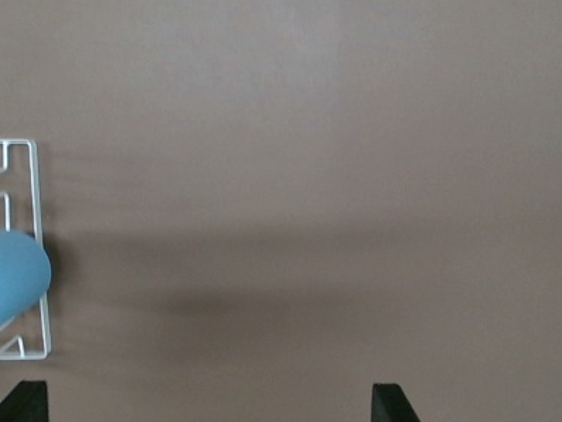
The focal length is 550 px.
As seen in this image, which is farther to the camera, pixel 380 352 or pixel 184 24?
pixel 380 352

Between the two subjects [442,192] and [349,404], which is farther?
[349,404]

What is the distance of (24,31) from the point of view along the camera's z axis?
0.515m

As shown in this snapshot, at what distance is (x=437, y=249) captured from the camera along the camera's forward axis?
569mm

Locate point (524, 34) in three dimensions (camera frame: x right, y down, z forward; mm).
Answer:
(234, -171, 534)

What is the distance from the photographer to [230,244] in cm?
56.0

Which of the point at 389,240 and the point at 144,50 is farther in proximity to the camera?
the point at 389,240

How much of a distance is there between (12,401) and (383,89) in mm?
466

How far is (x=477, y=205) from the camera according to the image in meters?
0.562

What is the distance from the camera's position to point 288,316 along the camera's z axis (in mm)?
576

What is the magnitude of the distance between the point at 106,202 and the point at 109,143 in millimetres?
61

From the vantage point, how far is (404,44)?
1.743ft

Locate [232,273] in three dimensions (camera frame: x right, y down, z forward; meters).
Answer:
(-0.051, 0.063, 0.565)

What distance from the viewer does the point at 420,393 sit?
59.6 centimetres

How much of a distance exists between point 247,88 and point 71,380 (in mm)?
362

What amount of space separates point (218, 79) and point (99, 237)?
0.202 m

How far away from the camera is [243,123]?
0.539 metres

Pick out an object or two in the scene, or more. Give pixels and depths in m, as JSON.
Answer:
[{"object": "rack", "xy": [34, 196], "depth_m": 0.543}]
